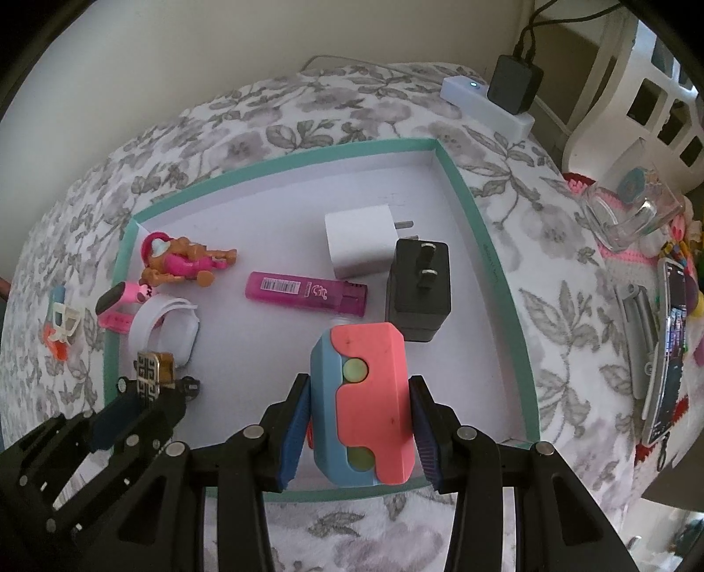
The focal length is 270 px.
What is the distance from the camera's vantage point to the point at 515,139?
0.710 ft

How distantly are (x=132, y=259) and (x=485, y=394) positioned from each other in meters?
0.307

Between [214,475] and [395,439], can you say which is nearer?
[214,475]

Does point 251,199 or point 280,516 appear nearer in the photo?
point 280,516

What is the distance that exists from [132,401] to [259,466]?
10.2 cm

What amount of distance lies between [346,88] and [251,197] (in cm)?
21.1

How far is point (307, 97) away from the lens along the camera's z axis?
258mm

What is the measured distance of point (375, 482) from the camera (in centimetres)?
9.2

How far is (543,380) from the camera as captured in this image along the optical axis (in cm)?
14.9

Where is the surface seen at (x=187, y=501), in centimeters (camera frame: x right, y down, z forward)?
(-4.6, 5.2, 4.9)

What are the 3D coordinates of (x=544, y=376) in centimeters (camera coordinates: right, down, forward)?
(12.9, 4.6, 14.9)

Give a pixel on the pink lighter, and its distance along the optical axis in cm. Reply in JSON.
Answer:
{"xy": [306, 293], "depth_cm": 16.2}

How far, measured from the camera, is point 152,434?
9.1 centimetres

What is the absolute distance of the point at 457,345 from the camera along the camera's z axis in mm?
158

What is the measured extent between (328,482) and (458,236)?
18.6cm

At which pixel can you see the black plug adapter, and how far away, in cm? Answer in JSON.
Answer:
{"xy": [418, 291], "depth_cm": 11.8}

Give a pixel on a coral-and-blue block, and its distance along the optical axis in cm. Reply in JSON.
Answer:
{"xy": [365, 403], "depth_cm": 10.2}

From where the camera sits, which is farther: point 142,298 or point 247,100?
point 247,100

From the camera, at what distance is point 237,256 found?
0.187 meters

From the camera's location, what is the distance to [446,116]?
0.232m
